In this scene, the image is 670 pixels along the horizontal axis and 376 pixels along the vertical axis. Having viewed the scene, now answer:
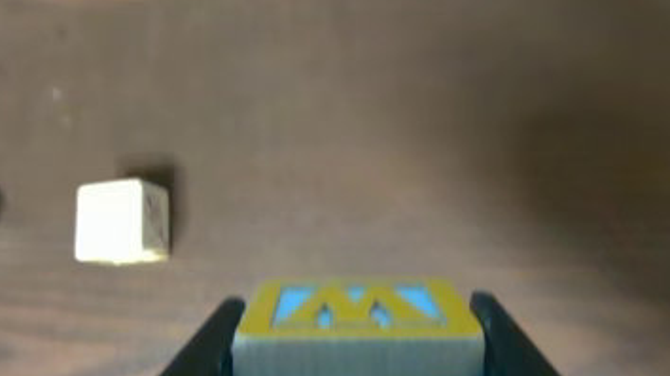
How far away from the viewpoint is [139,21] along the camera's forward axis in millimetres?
322

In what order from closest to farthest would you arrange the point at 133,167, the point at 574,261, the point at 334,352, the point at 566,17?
the point at 334,352, the point at 574,261, the point at 566,17, the point at 133,167

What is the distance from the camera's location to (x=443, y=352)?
0.255 ft

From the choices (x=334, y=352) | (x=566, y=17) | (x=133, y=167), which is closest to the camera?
(x=334, y=352)

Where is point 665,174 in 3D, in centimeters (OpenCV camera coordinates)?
(14.3, -0.6, 26.1)

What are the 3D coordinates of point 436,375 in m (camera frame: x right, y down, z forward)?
(0.013, 0.023, 0.078)

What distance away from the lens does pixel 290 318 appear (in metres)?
0.083

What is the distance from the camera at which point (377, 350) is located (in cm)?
7.7

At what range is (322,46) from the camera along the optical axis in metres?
0.301

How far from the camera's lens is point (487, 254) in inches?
10.54

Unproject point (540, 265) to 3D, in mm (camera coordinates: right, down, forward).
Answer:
(88, 33, 263)

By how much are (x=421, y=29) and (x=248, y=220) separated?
0.405 ft

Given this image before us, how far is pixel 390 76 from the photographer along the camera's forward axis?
291mm

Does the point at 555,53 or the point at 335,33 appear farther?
the point at 335,33

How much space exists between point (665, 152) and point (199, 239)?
21.3cm

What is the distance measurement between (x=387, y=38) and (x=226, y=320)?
9.10 inches

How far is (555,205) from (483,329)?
20.0cm

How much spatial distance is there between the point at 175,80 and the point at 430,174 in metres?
0.138

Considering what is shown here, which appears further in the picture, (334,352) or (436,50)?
(436,50)

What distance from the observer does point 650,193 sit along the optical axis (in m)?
0.260

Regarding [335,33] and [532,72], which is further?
[335,33]

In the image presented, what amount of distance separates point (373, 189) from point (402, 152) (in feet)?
0.072

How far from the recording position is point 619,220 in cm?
26.0
